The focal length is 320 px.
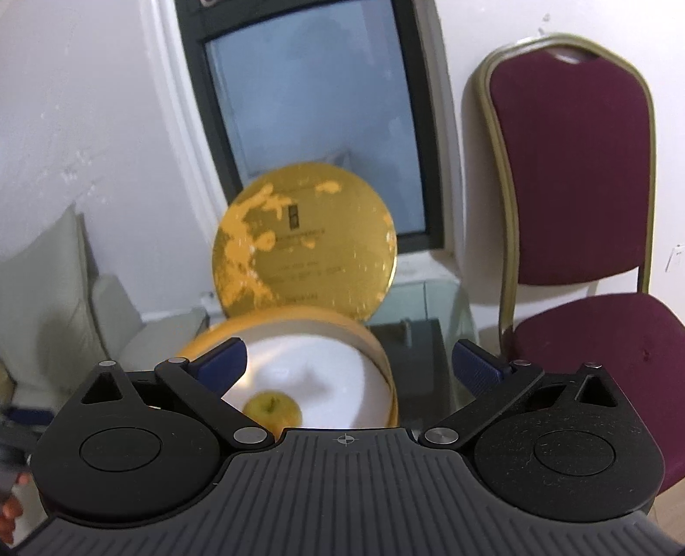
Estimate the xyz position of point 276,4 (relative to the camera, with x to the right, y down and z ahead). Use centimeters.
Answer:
(-13.7, -54.7, 46.8)

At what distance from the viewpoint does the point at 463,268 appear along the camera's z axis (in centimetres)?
61.5

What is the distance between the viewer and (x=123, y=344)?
63.1cm

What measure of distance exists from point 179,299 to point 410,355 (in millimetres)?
605

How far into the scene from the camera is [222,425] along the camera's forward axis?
6.2cm

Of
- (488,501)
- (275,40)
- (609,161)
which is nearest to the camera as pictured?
(488,501)

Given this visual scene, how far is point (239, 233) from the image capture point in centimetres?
63.5

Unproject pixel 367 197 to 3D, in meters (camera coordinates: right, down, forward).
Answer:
(0.048, -0.153, 0.602)

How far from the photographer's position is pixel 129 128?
541 mm

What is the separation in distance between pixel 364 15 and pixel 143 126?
1.674ft

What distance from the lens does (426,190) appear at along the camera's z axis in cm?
63.9

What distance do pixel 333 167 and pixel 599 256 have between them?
55.5 cm

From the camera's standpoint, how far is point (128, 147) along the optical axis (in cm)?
56.3

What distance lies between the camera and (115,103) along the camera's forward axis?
506mm

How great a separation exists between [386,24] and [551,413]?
675 mm

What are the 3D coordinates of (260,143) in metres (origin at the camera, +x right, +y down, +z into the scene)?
(-0.177, -0.286, 0.636)

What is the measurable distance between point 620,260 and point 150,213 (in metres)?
1.03

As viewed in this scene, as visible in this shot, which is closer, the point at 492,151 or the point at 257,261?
the point at 492,151

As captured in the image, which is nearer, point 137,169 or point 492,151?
point 492,151

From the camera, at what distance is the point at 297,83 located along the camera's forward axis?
0.56m

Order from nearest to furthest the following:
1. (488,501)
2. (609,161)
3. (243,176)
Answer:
(488,501) → (609,161) → (243,176)

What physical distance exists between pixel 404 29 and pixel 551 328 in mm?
609

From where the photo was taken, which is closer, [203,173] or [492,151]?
[492,151]
